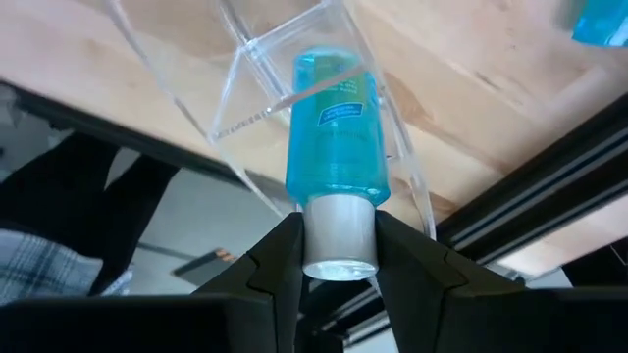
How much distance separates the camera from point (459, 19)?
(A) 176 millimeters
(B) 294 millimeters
A
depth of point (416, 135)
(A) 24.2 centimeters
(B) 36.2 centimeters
A
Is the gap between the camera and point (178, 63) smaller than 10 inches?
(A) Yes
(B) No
A
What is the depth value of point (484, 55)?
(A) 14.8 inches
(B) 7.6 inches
B
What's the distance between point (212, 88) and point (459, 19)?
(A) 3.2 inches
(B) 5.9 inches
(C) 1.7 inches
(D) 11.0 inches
B
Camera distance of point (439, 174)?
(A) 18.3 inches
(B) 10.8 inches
B
